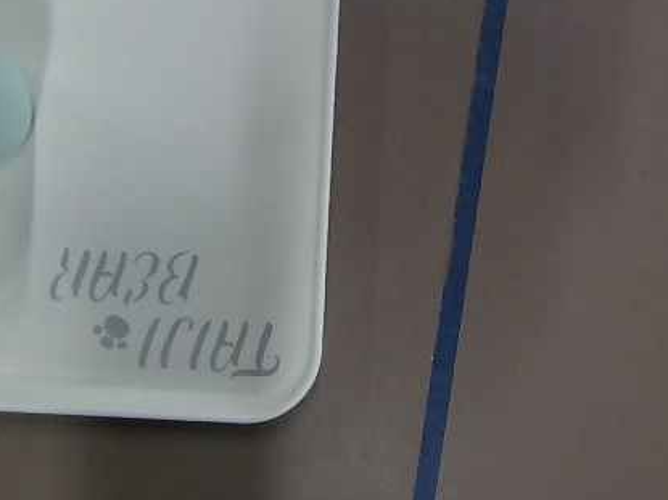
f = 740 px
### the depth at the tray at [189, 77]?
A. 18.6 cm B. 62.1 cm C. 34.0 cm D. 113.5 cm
C.

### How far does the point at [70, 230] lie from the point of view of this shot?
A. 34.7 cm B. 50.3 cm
A.

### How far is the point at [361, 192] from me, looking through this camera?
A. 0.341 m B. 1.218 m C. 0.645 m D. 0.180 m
A.

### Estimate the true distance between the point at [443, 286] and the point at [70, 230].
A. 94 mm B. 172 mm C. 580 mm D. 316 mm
B.

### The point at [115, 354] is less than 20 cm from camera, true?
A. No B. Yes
A.

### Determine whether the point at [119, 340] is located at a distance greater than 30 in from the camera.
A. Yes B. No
B.

